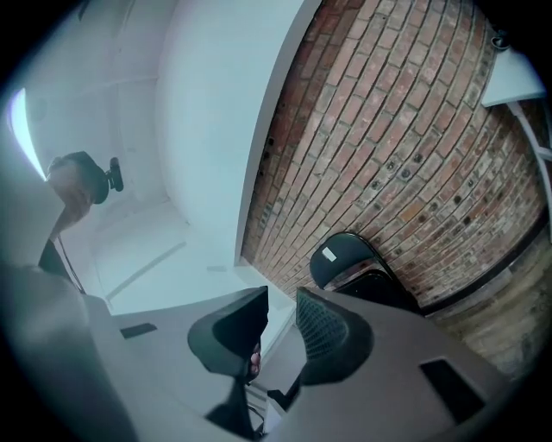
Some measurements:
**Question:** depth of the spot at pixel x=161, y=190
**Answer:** 159.2 centimeters

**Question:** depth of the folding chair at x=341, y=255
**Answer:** 58.7 centimeters

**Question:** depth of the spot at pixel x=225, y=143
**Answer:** 55.5 centimeters

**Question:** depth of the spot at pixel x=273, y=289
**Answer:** 130.0 centimeters

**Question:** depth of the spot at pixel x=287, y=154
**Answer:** 56.7 centimeters

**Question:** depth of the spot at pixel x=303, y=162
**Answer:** 54.7 centimeters

